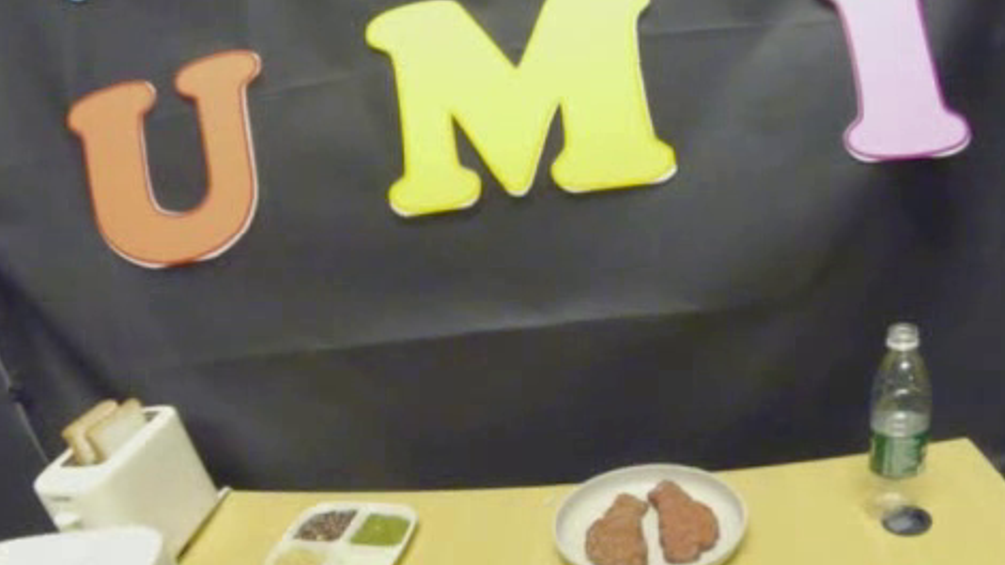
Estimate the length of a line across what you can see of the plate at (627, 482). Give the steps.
True size ≈ 20.0 cm
Edge pixels: (554, 527), (745, 527)
Size in pixels = 745 − 554 = 191 px
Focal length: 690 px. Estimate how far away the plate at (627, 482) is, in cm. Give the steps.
Depth = focal length × true size / size in pixels = 690 × 20.0 / 191 = 72.3 cm
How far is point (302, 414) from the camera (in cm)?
90.5
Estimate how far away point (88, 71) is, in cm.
74.6
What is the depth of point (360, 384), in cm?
89.1
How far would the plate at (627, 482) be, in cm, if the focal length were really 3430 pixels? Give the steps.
Depth = focal length × true size / size in pixels = 3430 × 20.0 / 191 = 359.2 cm
